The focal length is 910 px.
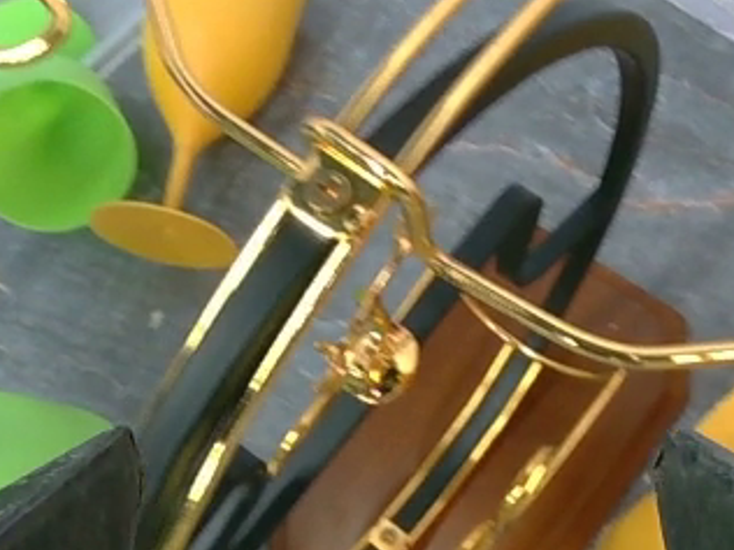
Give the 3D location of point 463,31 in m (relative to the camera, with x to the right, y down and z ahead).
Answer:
(0.056, -0.139, 0.535)

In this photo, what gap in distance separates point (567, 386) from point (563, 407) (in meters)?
0.01

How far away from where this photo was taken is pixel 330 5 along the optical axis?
560 millimetres

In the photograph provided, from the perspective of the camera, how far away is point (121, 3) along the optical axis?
64.5 centimetres

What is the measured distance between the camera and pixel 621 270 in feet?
1.50

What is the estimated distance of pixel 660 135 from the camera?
485 millimetres

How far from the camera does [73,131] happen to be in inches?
19.42

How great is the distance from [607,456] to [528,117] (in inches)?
7.69

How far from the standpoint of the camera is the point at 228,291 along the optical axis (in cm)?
16.7

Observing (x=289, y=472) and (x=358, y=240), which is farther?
(x=289, y=472)

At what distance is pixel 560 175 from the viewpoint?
0.49 m

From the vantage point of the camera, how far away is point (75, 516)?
12.0 cm

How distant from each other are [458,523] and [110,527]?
0.29 m

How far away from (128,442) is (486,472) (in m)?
0.29

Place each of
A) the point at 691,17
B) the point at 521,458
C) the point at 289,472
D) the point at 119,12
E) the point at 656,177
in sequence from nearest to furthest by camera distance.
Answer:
the point at 289,472 < the point at 521,458 < the point at 656,177 < the point at 691,17 < the point at 119,12

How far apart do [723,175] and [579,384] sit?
0.14m

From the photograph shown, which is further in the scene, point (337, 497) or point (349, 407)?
point (337, 497)

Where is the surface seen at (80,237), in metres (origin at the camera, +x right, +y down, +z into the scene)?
(-0.163, -0.020, 0.526)

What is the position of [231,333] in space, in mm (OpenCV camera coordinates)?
(-24, 11, 165)

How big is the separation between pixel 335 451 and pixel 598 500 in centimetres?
20.7

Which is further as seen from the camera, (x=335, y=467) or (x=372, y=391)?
(x=335, y=467)

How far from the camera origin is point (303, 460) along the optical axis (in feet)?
0.77

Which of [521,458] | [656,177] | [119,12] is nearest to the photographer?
[521,458]
